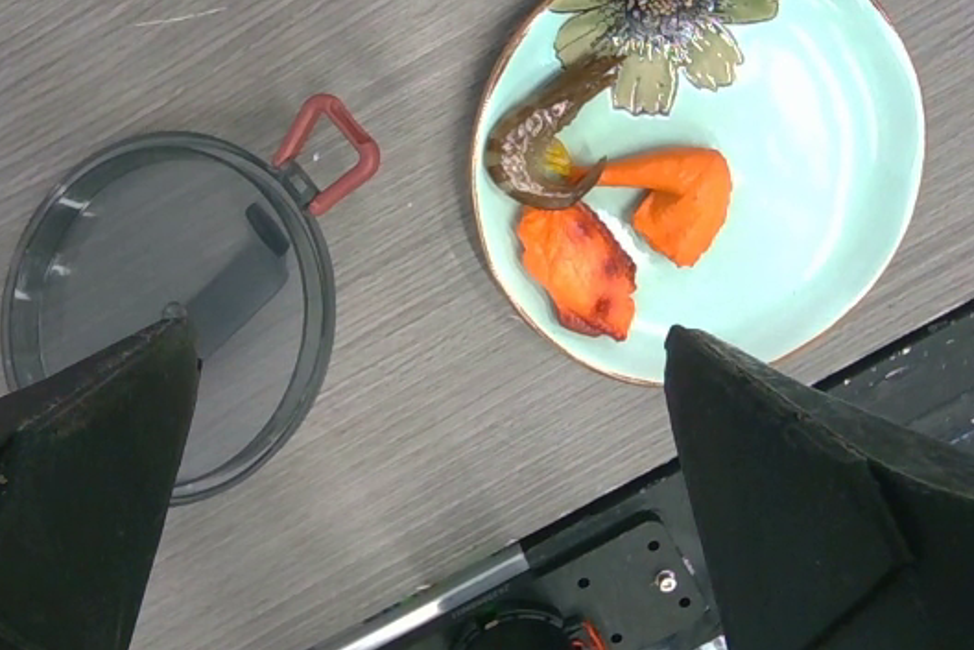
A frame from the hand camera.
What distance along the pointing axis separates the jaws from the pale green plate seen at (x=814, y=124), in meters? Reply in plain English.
Only counting the approach direction, the pale green plate seen at (x=814, y=124) is forward of the fingertip plane by 0.184 m.
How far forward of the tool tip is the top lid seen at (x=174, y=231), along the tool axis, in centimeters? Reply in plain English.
Looking down the gripper's axis, the fingertips are behind the top lid seen at (x=174, y=231) by 14.3 cm.
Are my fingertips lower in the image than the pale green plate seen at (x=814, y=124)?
Yes.
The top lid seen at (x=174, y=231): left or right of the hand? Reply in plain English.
The top lid seen at (x=174, y=231) is positioned to the gripper's left.
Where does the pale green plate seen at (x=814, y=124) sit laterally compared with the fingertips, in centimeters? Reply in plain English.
Taken left-right from the claw, the pale green plate seen at (x=814, y=124) is located 16.8 cm right.
